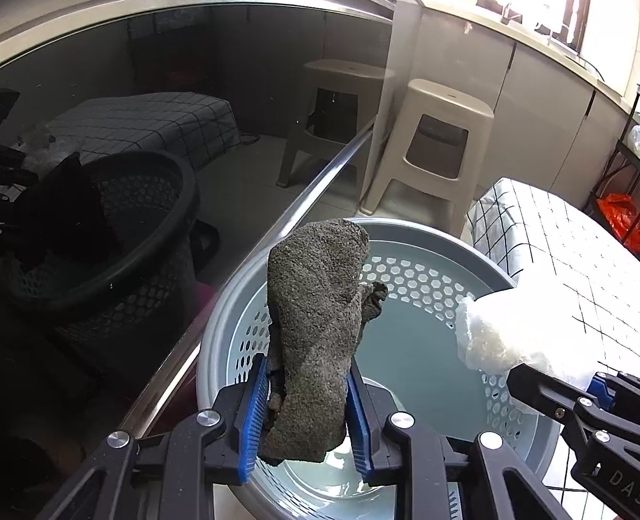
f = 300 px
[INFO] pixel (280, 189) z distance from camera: 1.09 m
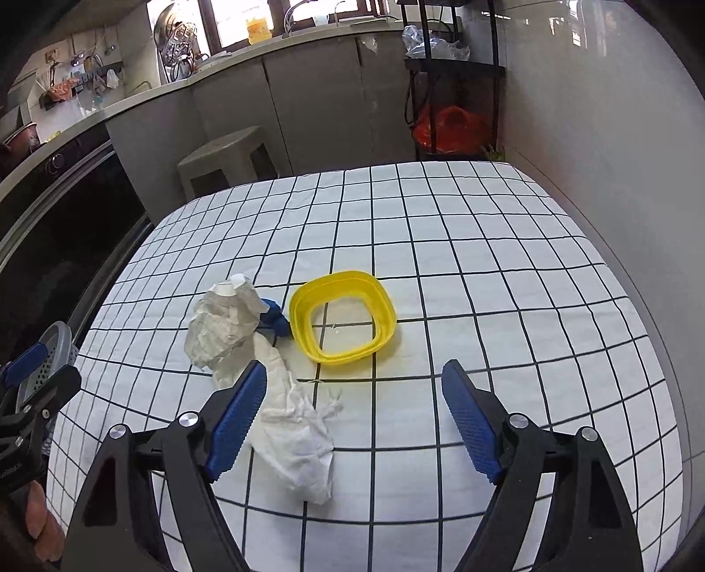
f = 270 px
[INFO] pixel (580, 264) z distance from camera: 0.20 m
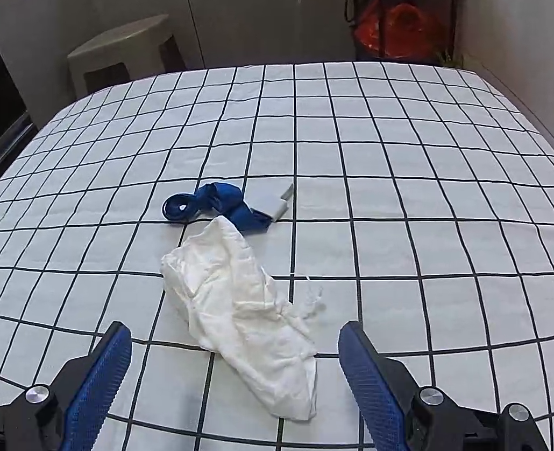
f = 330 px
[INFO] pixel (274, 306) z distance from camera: 0.16 m
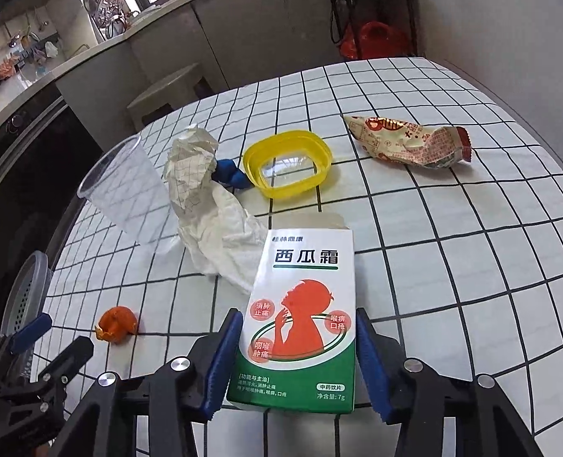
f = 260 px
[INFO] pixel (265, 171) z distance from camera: 0.24 m
